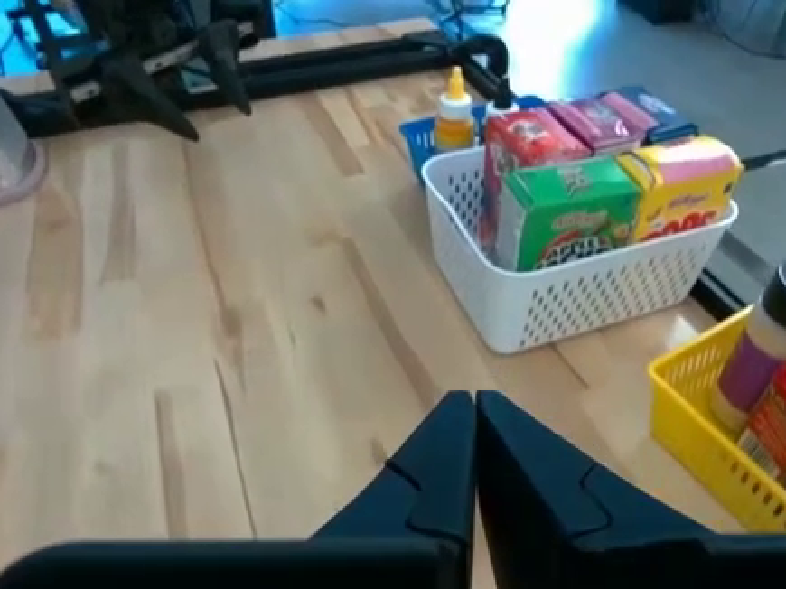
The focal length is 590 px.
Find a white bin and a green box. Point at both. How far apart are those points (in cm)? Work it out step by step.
White bin: pixel (532, 308), depth ≈ 38.1 cm
Green box: pixel (568, 205), depth ≈ 34.2 cm
Offset across the image ≈ 6.1 cm
Depth offset = 38.1 - 34.2 = 3.9 cm
Straight-line distance = √(offset across the image² + depth offset²) = √(6.1² + 3.9²) = 7.2 cm
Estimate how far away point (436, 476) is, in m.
0.072
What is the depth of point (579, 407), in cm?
39.1
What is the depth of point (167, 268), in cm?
48.7
